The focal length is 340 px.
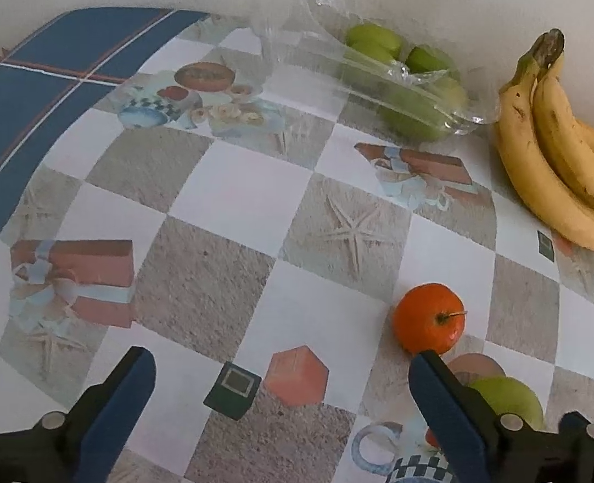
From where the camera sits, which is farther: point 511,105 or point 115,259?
point 511,105

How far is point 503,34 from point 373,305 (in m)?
0.296

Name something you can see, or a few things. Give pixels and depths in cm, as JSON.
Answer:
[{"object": "pear", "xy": [506, 398], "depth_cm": 13.0}, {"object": "tangerine", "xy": [429, 317], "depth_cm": 14.9}]

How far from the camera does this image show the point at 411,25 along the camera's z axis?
271 millimetres

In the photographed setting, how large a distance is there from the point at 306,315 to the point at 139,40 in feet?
1.045

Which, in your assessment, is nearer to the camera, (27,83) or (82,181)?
(82,181)

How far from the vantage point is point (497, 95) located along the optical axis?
0.207 metres

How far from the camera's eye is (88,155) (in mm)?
195

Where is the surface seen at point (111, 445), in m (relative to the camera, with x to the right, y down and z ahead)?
(-0.048, 0.053, 0.067)

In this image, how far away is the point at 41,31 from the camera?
0.981ft

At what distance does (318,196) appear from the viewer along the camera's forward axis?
20.2 centimetres

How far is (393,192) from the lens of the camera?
21.3 cm

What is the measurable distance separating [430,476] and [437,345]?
74 millimetres

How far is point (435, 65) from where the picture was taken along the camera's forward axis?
0.242 m

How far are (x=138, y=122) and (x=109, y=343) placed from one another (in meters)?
0.155

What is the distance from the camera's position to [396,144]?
0.239 metres

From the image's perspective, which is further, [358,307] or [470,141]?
[470,141]

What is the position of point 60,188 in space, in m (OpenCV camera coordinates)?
(-0.156, -0.037, 0.183)
